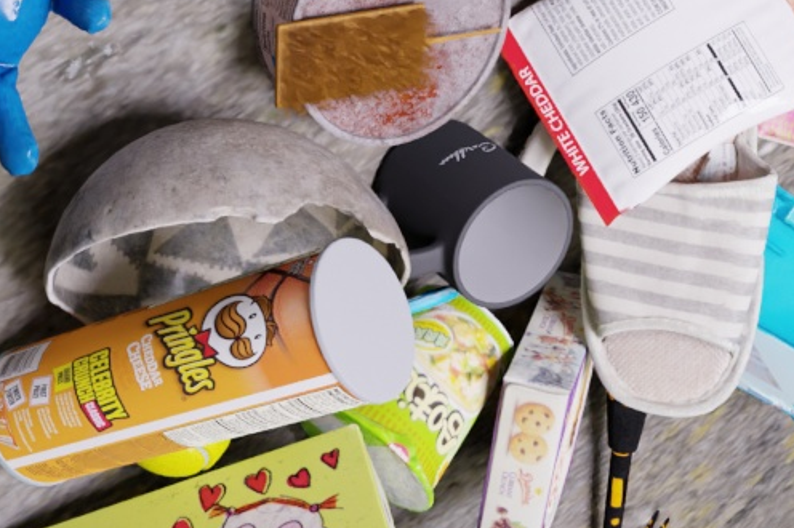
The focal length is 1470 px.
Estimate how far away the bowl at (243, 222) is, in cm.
72.9
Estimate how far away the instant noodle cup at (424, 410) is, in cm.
86.5
